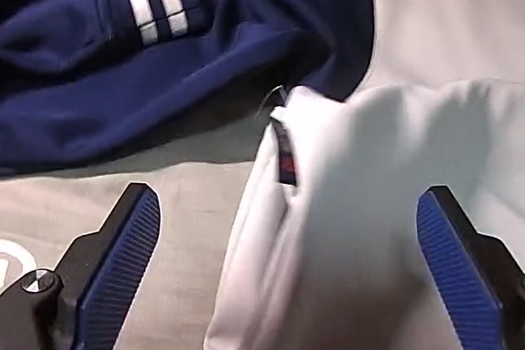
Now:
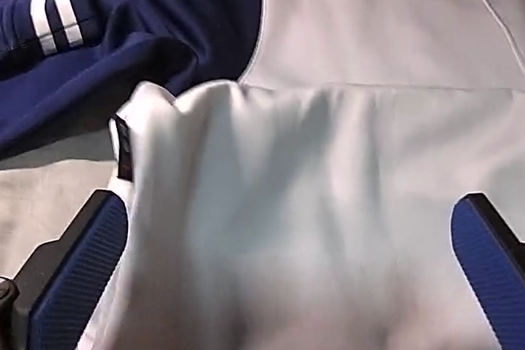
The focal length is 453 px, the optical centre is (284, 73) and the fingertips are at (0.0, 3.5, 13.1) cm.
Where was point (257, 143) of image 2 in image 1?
[420, 143]
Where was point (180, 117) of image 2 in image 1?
[352, 118]
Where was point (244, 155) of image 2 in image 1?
[411, 156]
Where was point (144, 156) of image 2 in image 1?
[312, 158]
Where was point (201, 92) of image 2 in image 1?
[366, 92]
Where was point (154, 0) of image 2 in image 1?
out of view
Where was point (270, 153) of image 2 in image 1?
[423, 153]
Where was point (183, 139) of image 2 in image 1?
[354, 140]
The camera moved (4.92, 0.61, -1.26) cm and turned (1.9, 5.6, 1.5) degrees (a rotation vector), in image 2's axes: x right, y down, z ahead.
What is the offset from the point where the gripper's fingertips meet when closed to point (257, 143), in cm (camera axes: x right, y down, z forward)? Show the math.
Match in image 1: (420, 143)
Lens distortion: small
Corrected for the turn = (420, 143) rotated by (-1.9, -5.6, -1.5) degrees = (375, 154)
Disparity in x = 375 - 257 = 118 px
Pixels from centre = 375 - 284 = 91 px
Depth = (focal length · move right - pixels from centre · move ahead) / disparity = (453 · 4.92 - 91 · (-1.26)) / 118 = (2228.76 - (-114.66)) / 118 = 2343.42 / 118 = 19.9 cm
Right of the camera = (x - centre x) · depth / focal length = (257 - 284) · 19.9 / 453 = -1.2 cm
Down from the camera = (y - centre y) · depth / focal length = (143 - 73) · 19.9 / 453 = 3.1 cm
Offset = (right, down, depth) - fingertips = (-1.2, 3.1, 19.9) - (0.0, 3.5, 13.1) = (-1.2, -0.4, 6.8) cm
Would closing now pinch that exact spot? no
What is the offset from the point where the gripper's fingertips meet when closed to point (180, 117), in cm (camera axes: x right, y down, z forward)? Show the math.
Match in image 1: (352, 118)
Lens distortion: small
Corrected for the turn = (352, 118) rotated by (-1.9, -5.6, -1.5) degrees = (309, 132)
Disparity in x = 309 - 180 = 129 px
Pixels from centre = 309 - 284 = 25 px
Depth = (focal length · move right - pixels from centre · move ahead) / disparity = (453 · 4.92 - 25 · (-1.26)) / 129 = (2228.76 - (-31.5)) / 129 = 2260.26 / 129 = 17.5 cm
Right of the camera = (x - centre x) · depth / focal length = (180 - 284) · 17.5 / 453 = -4.0 cm
Down from the camera = (y - centre y) · depth / focal length = (117 - 73) · 17.5 / 453 = 1.7 cm
Offset = (right, down, depth) - fingertips = (-4.0, 1.7, 17.5) - (0.0, 3.5, 13.1) = (-4.0, -1.8, 4.4) cm
Would closing now pinch that exact spot? no
